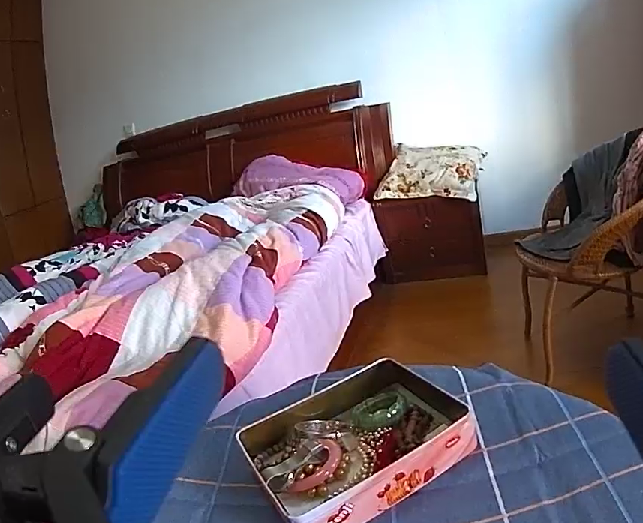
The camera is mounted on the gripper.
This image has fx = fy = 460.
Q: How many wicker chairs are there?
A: There is one wicker chair.
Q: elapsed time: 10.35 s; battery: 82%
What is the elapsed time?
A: 10.35 s
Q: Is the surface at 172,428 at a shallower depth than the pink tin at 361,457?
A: yes
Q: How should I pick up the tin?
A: Hold it by its sides and keep it level so the jewellery doesn't spill out.
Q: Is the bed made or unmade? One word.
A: Unmade
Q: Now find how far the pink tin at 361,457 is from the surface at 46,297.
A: About 1298 millimeters apart.
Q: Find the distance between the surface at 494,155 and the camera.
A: It's 2342 millimeters away.
